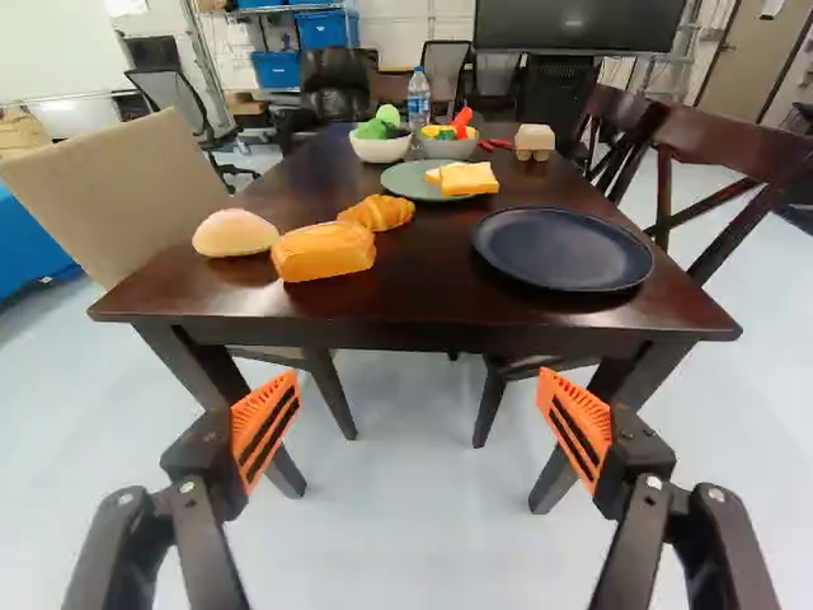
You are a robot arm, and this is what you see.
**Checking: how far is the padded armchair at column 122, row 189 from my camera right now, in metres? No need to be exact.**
0.66 m

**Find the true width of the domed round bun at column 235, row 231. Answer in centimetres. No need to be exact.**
6 cm

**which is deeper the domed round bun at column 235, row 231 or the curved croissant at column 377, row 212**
The curved croissant

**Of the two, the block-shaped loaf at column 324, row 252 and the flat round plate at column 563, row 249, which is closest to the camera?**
The block-shaped loaf

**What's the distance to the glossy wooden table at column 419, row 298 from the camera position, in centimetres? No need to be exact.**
38 cm

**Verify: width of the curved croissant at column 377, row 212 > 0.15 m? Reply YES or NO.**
NO

